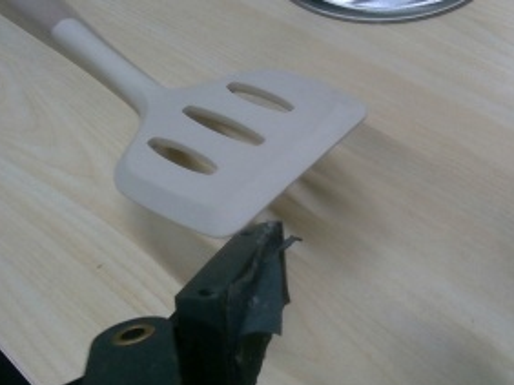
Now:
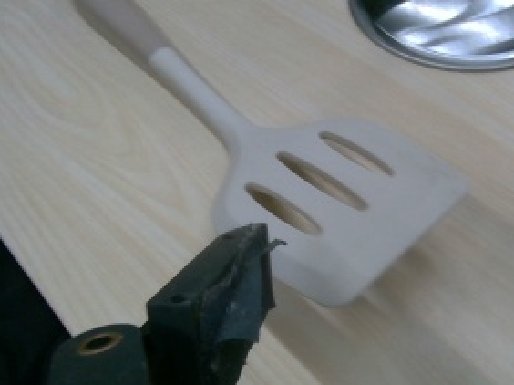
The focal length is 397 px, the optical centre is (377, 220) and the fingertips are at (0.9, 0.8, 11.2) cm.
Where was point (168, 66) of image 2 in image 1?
[78, 40]
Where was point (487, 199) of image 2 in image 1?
[409, 141]
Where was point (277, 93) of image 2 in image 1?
[193, 58]
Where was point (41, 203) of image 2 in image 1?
out of view
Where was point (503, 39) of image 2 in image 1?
out of view
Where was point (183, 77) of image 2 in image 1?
[92, 49]
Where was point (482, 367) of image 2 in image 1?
[406, 301]
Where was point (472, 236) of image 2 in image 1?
[394, 176]
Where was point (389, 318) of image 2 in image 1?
[310, 264]
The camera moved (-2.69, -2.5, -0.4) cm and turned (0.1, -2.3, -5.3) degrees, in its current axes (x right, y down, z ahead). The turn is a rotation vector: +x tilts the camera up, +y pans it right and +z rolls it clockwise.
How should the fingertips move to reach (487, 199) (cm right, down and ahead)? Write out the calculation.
In image 1: (409, 141)
Lens distortion: small
Without the rotation = (409, 141) rotated by (-0.1, 2.3, 5.3) degrees = (432, 145)
Disparity in x = 432 − 487 = -55 px
Pixels from centre = 432 − 377 = 55 px
Depth = (focal length × move right − pixels from centre × move ahead) / disparity = (397 × (-2.69) − 55 × (-0.4)) / (-55) = (-1067.93 − (-22)) / (-55) = -1045.93 / (-55) = 19.0 cm
Right of the camera = (x − centre x) × depth / focal length = (487 − 377) × 19.0 / 397 = 5.3 cm
Down from the camera = (y − centre y) × depth / focal length = (199 − 220) × 19.0 / 397 = -1.0 cm
Offset = (right, down, depth) − fingertips = (5.3, -1.0, 19.0) − (0.9, 0.8, 11.2) = (4.4, -1.8, 7.8) cm
Between the fingers? no
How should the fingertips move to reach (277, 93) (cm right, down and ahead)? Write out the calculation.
In image 1: (193, 58)
Lens distortion: small
Without the rotation = (193, 58) rotated by (-0.1, 2.3, 5.3) degrees = (227, 46)
Disparity in x = 227 − 277 = -50 px
Pixels from centre = 227 − 377 = -150 px
Depth = (focal length × move right − pixels from centre × move ahead) / disparity = (397 × (-2.69) − (-150) × (-0.4)) / (-50) = (-1067.93 − 60) / (-50) = -1127.93 / (-50) = 22.6 cm
Right of the camera = (x − centre x) × depth / focal length = (277 − 377) × 22.6 / 397 = -5.7 cm
Down from the camera = (y − centre y) × depth / focal length = (93 − 220) × 22.6 / 397 = -7.2 cm
Offset = (right, down, depth) − fingertips = (-5.7, -7.2, 22.6) − (0.9, 0.8, 11.2) = (-6.6, -8.0, 11.4) cm
Between the fingers? no
